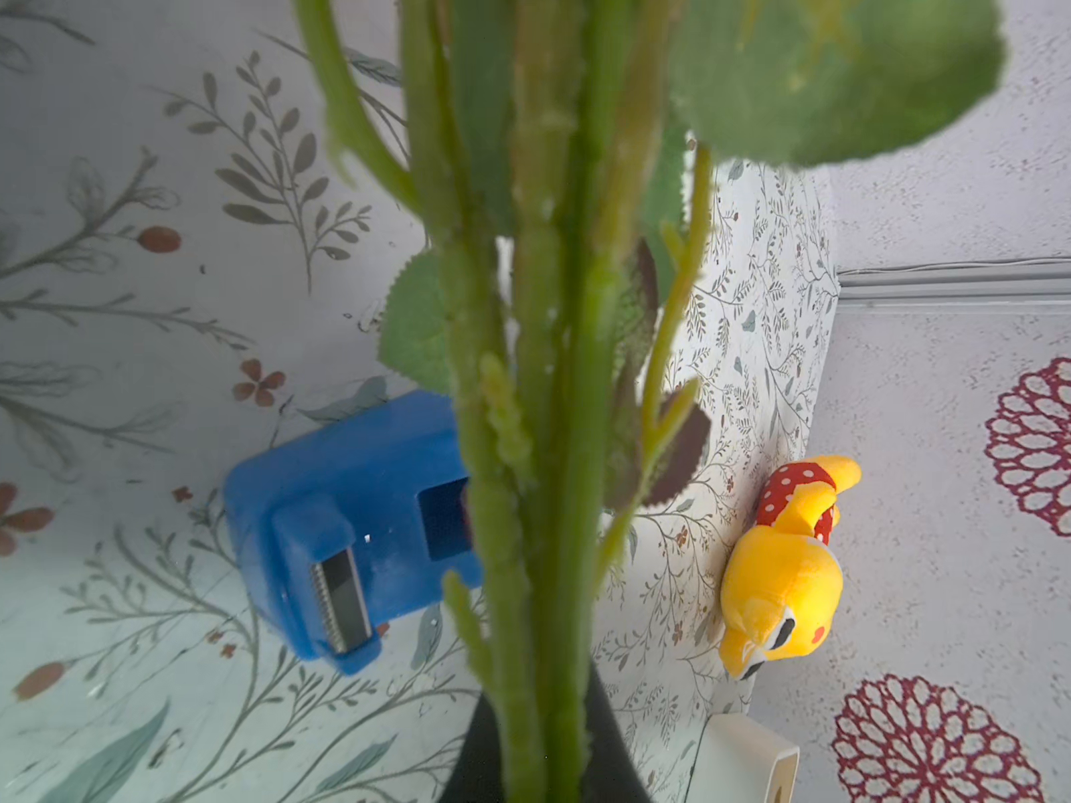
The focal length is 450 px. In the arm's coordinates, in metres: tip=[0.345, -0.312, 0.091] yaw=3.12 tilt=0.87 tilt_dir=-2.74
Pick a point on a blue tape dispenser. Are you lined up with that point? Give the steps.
Blue tape dispenser: at (344, 508)
Going straight down, the gripper lands at: (428, 571)
Gap right in the picture ~ -0.018 m
Gap up in the picture ~ 0.021 m
Picture right, in the arm's axes = (cos(yaw), sin(yaw)) = (cos(3.12), sin(3.12)) = (-1.000, 0.022)
Picture up, in the arm's axes = (-sin(yaw), cos(yaw)) = (-0.022, -1.000)
Move = gap right * picture right + gap up * picture up = -0.018 * (-1.000, 0.022) + 0.021 * (-0.022, -1.000) = (0.018, -0.021) m
Target = tip + move = (0.345, -0.312) + (0.018, -0.021) = (0.363, -0.333) m
Length of the move = sqrt(0.018**2 + (-0.021)**2) = 0.028 m
Lined up (within 0.02 m)? 0.028 >= 0.02, so no
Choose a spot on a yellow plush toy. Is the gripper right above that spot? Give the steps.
Yellow plush toy: at (781, 583)
Going straight down, the gripper lands at: (428, 571)
Gap right in the picture ~ 0.288 m
Gap up in the picture ~ -0.117 m
Picture right, in the arm's axes = (cos(yaw), sin(yaw)) = (cos(3.12), sin(3.12)) = (-1.000, 0.022)
Picture up, in the arm's axes = (-sin(yaw), cos(yaw)) = (-0.022, -1.000)
Move = gap right * picture right + gap up * picture up = 0.288 * (-1.000, 0.022) + (-0.117) * (-0.022, -1.000) = (-0.285, 0.123) m
Target = tip + move = (0.345, -0.312) + (-0.285, 0.123) = (0.060, -0.189) m
Length of the move = sqrt((-0.285)**2 + 0.123**2) = 0.310 m
Lined up (within 0.02 m)? 0.310 >= 0.02, so no
